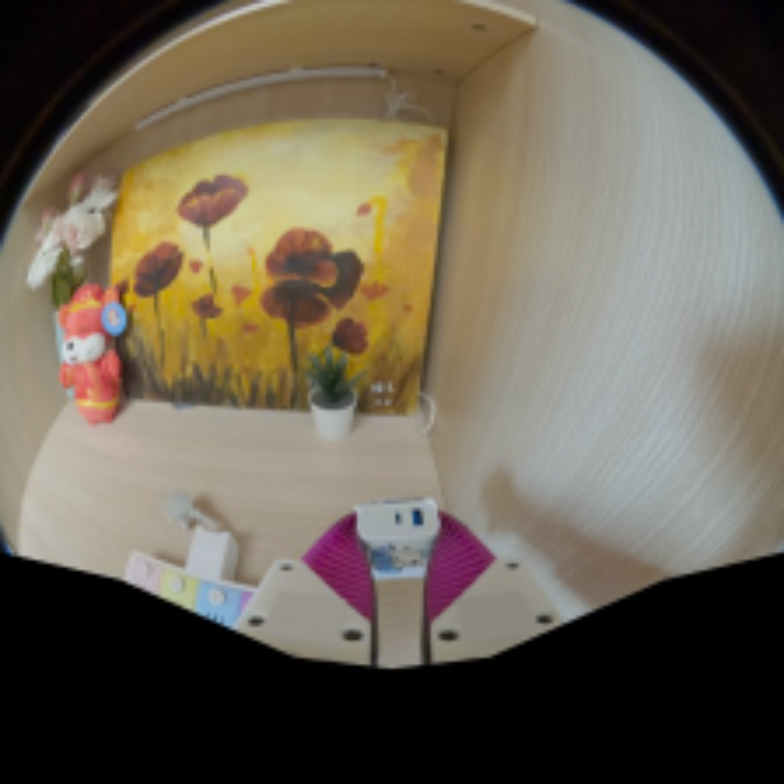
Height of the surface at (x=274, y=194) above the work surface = 30.8 centimetres
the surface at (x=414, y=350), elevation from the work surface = 10.5 centimetres
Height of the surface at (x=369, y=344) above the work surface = 11.0 centimetres
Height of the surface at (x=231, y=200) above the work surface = 30.7 centimetres
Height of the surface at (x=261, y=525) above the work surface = 0.0 centimetres
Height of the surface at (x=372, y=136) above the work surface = 39.1 centimetres
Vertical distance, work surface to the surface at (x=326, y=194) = 30.4 centimetres
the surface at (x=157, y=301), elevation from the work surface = 17.6 centimetres
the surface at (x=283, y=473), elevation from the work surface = 0.0 centimetres
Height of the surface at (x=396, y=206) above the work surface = 29.2 centimetres
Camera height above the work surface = 30.5 centimetres
